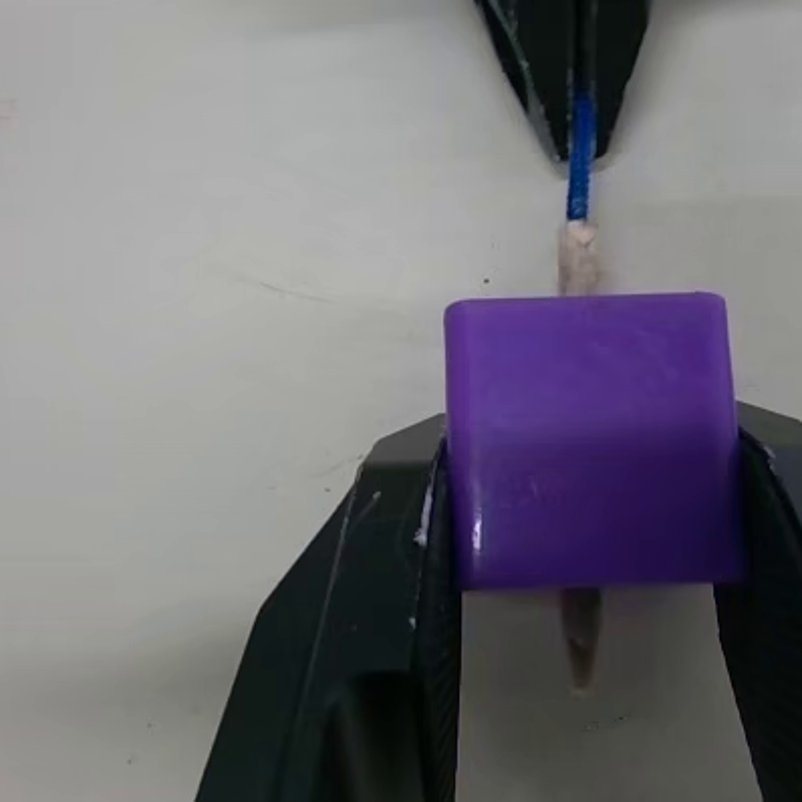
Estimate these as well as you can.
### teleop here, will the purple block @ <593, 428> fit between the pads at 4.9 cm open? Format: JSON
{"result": true}

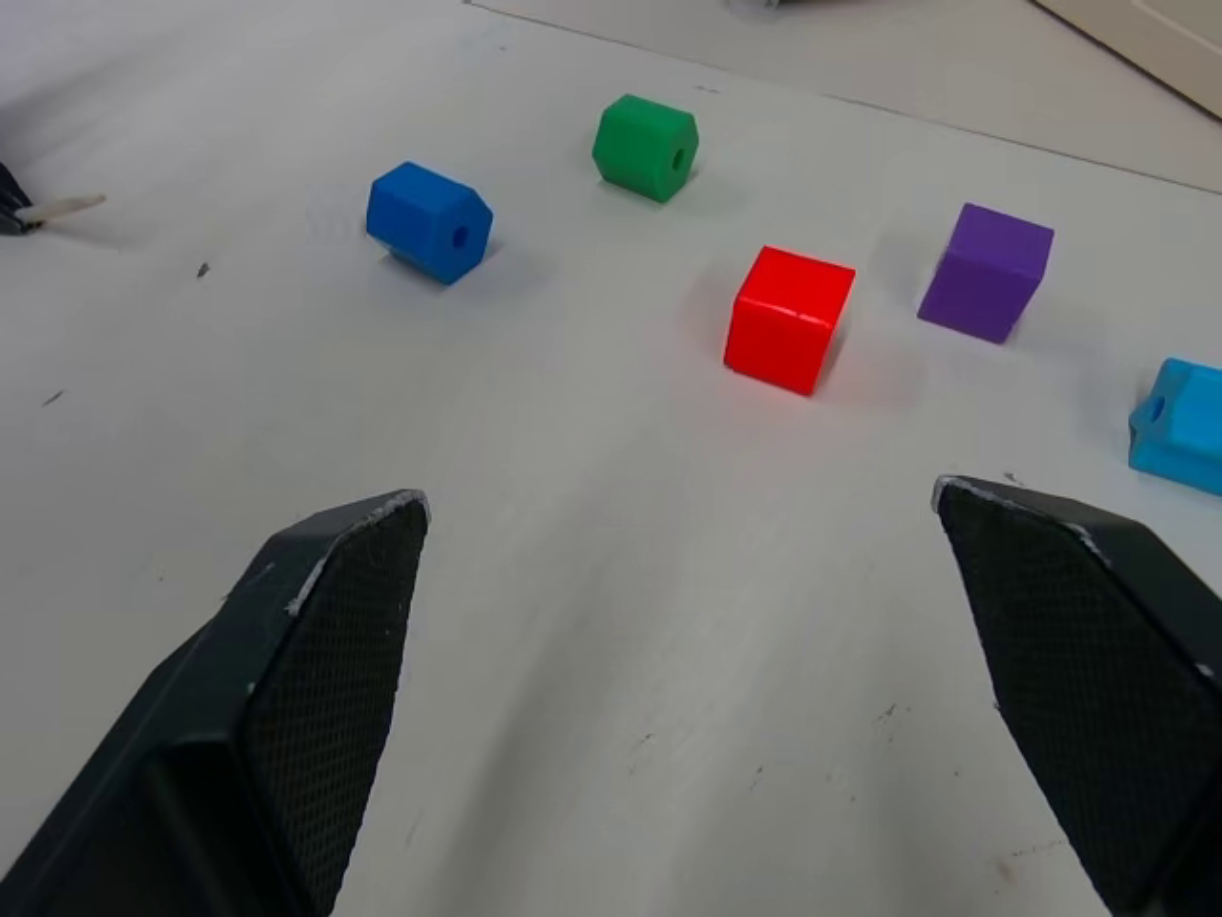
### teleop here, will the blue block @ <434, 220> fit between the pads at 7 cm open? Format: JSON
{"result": true}

